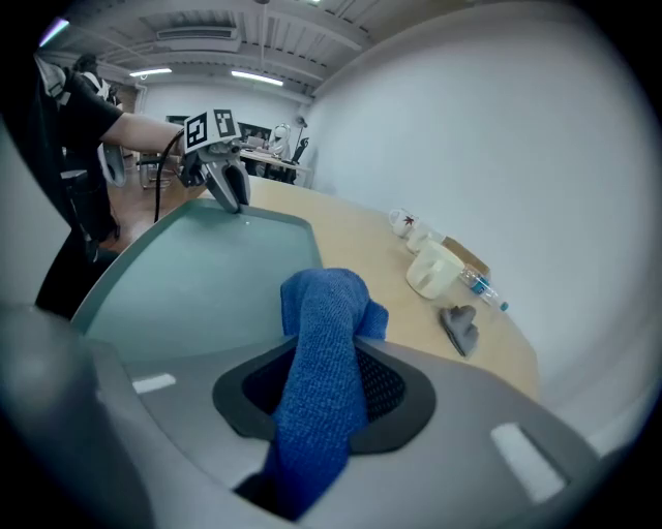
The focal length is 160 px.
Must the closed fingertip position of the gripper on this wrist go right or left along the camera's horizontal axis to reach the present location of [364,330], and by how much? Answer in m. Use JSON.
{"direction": "right", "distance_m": 0.035}

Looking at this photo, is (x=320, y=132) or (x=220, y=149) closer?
(x=220, y=149)

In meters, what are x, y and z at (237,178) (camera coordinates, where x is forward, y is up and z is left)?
(0.254, 0.153, 0.173)

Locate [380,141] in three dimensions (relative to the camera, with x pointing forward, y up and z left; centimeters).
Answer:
(116.0, 104.5, -45.8)

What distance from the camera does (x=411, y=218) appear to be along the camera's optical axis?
0.52m

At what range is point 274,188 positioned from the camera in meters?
0.50

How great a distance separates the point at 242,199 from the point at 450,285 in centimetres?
53.6

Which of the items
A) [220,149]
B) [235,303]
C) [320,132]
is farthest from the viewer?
[320,132]

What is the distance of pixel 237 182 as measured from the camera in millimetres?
258

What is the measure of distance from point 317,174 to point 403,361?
105.55 inches

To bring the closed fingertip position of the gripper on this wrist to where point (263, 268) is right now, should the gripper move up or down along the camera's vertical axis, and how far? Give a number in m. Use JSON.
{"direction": "up", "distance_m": 0.041}

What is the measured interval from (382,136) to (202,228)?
60.71 inches

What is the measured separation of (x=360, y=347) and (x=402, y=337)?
12.3 cm

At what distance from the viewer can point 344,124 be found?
1691 mm

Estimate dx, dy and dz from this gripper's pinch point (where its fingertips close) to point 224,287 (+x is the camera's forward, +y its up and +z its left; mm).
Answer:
(37, 23, 100)

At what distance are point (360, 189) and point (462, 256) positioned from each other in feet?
3.65

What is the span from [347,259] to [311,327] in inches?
7.76

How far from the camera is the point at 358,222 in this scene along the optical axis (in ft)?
1.63

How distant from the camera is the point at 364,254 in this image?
0.32 metres

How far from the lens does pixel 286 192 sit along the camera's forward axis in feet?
1.62

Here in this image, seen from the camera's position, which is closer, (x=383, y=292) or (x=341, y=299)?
(x=341, y=299)

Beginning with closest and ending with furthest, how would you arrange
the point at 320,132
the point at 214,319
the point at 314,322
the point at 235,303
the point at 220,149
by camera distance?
the point at 314,322 < the point at 214,319 < the point at 235,303 < the point at 220,149 < the point at 320,132

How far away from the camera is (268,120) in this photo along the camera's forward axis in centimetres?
324.6

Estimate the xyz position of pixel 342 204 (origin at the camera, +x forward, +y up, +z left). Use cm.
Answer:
(62.9, 22.7, -6.0)

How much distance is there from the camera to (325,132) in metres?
2.19

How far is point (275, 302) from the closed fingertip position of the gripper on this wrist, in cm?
6.8
